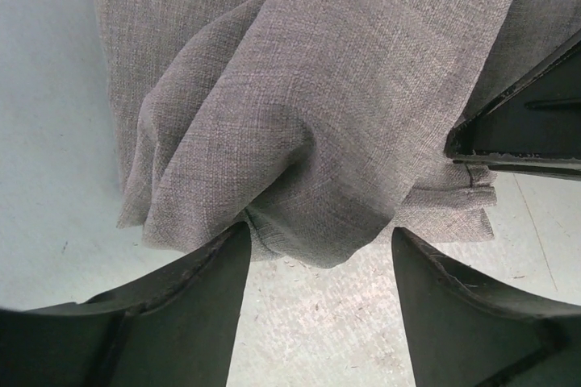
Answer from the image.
Does the extended centerline of the gripper come within 3 cm of the cloth near (288, 100)?
Answer: no
How far is the cloth near (288, 100) beyond where the jaws currently end, along the gripper axis? Reply in plain English.
Answer: It's 1.3 cm.
